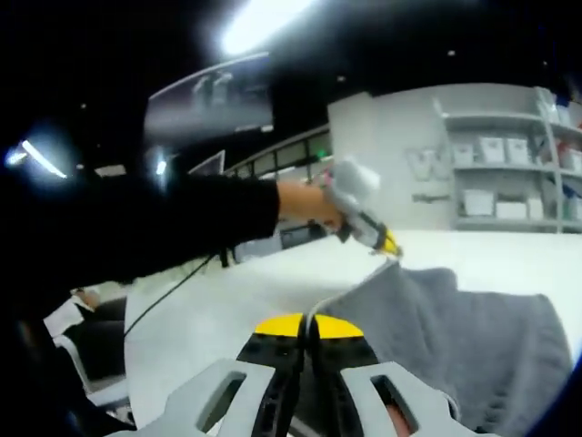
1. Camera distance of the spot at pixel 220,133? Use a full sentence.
Along the camera's viewing axis, the spot at pixel 220,133 is 56.2 cm out.
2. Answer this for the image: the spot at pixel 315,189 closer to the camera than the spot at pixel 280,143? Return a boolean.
true
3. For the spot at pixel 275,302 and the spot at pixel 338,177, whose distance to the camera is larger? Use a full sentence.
Comparing the spot at pixel 275,302 with the spot at pixel 338,177, the object at greater depth is the spot at pixel 275,302.
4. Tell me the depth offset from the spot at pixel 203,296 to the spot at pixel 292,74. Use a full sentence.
The front-to-back separation from the spot at pixel 203,296 back to the spot at pixel 292,74 is 171.0 cm.
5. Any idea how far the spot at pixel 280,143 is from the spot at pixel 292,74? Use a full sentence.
The actual distance between the spot at pixel 280,143 and the spot at pixel 292,74 is close to 236.7 cm.
